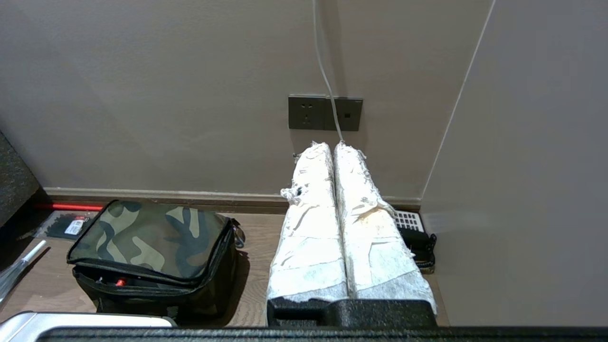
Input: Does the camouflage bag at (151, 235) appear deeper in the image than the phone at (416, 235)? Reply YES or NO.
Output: NO
